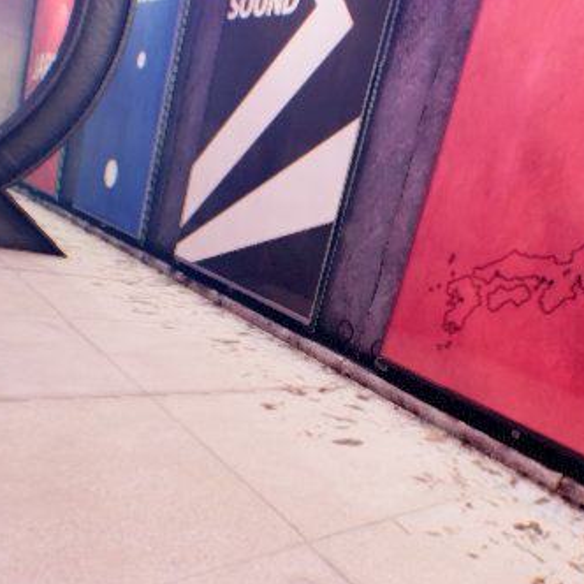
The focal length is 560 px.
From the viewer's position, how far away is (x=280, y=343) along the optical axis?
526 cm

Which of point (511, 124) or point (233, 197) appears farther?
point (233, 197)

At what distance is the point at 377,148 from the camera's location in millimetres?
4867

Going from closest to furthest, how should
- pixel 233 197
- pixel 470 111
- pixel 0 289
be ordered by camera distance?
pixel 470 111 < pixel 0 289 < pixel 233 197

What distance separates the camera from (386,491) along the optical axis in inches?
110

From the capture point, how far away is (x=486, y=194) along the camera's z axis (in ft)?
12.6

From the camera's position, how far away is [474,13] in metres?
4.25

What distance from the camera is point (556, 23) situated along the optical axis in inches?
140

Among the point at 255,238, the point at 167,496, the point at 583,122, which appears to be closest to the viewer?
the point at 167,496

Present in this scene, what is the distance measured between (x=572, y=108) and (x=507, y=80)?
1.80ft

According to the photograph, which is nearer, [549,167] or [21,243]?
[549,167]

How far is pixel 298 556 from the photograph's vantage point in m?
2.10

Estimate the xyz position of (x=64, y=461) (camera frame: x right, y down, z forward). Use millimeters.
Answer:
(-949, 726, 2434)

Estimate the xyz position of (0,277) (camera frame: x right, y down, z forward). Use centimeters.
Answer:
(-252, -11, 524)

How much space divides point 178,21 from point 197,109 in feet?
3.94

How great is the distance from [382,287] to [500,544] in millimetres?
2498

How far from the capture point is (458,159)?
159 inches

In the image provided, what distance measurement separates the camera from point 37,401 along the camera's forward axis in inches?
116

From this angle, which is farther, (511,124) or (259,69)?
(259,69)

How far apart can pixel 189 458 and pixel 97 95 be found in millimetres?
5080

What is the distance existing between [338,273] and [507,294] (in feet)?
5.84

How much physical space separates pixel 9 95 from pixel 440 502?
13.2 meters

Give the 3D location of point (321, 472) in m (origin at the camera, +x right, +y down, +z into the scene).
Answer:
(0.16, 0.94, 2.84)
